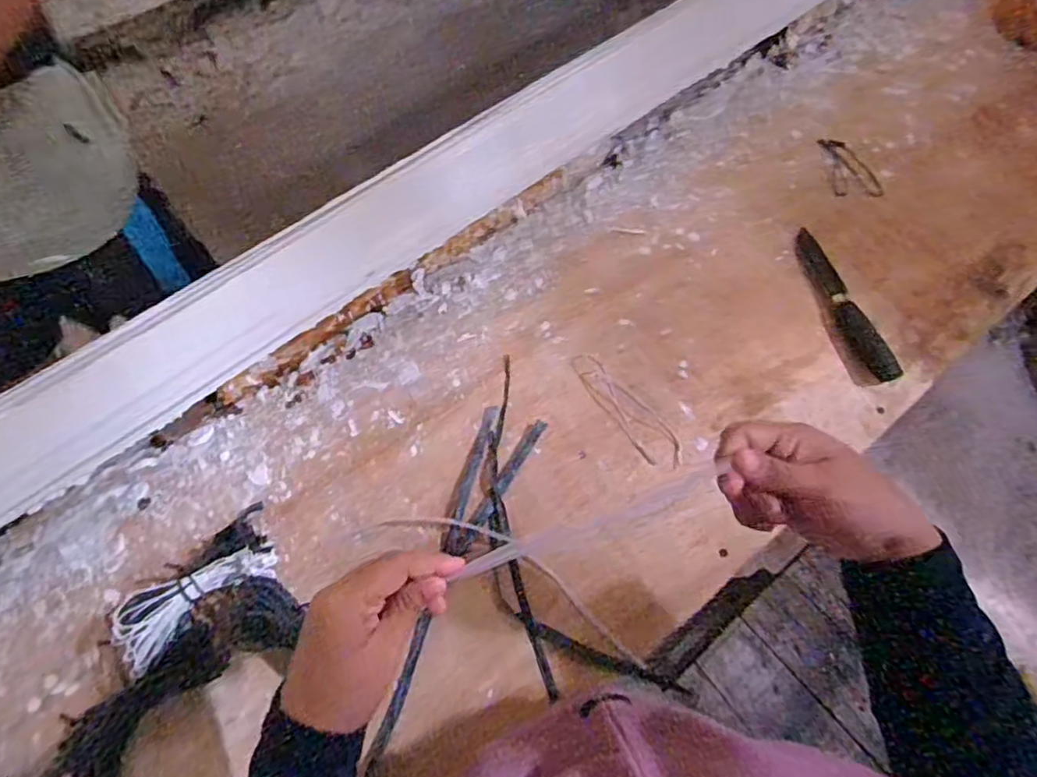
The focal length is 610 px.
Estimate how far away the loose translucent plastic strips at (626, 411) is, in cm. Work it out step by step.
Opposite edges: (581, 355), (677, 467)
Actual size ~ 15.7 cm
Size in the image = sqrt((677 - 581)**2 + (467 - 355)**2) = 148 px
Depth = focal length * actual size / size in the image = 610 * 15.7 / 148 = 64.7 cm
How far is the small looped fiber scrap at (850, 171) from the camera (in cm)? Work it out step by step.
Opposite edges: (817, 140), (883, 194)
Actual size ~ 11.2 cm
Size in the image = sqrt((883 - 817)**2 + (194 - 140)**2) = 85 px
Depth = focal length * actual size / size in the image = 610 * 11.2 / 85 = 80.4 cm
